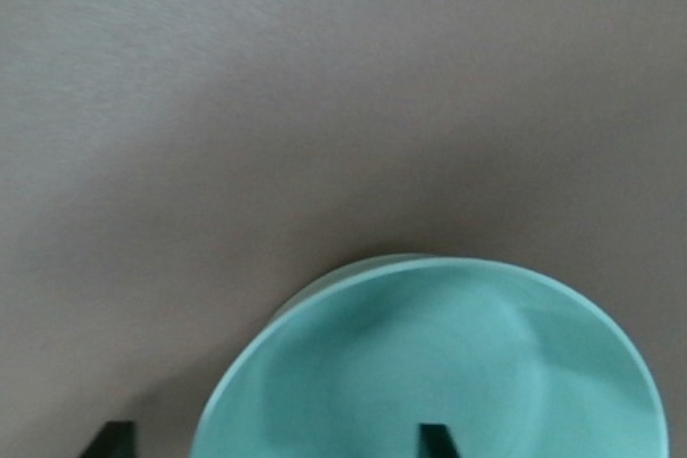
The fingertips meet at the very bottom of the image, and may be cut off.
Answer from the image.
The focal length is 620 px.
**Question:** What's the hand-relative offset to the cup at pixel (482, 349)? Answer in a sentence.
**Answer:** The fingertips will meet the cup at pixel (482, 349) after a gripper-frame move of 6.0 cm to the right, 2.0 cm up and 2.2 cm forward.

